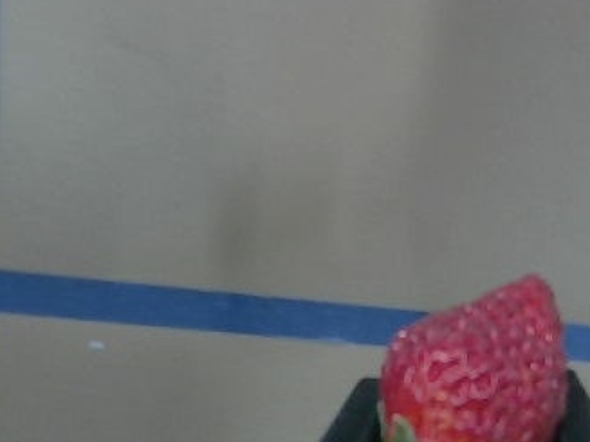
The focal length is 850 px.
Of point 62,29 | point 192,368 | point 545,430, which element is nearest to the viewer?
point 545,430

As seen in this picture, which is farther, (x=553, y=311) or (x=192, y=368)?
(x=192, y=368)

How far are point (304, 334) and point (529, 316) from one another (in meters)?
0.069

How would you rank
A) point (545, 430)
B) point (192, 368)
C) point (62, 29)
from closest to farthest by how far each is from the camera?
point (545, 430)
point (62, 29)
point (192, 368)

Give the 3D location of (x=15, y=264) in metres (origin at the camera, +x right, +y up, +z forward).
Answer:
(-0.058, -0.009, 0.185)

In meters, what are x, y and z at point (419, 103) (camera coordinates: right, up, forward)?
(0.027, 0.025, 0.181)

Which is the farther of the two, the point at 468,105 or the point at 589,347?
the point at 589,347

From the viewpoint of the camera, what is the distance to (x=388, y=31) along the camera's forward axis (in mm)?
176

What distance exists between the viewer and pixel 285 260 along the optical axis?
0.190 meters

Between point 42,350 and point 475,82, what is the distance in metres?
0.111

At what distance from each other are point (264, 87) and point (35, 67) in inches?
1.76

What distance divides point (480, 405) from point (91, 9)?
10.7 cm

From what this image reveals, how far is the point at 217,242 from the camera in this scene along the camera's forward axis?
0.187 metres

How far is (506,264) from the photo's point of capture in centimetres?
19.4

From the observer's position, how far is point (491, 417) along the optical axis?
0.126m

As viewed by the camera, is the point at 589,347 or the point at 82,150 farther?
the point at 589,347

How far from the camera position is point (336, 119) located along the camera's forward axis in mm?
181

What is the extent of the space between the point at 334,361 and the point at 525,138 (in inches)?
2.68

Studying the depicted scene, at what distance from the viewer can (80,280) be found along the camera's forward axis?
0.616 ft

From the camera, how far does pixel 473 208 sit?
0.189m

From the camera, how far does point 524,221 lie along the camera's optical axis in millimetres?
191

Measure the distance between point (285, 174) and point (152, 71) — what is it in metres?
0.034

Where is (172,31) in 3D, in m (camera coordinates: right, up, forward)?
(-0.024, 0.038, 0.173)
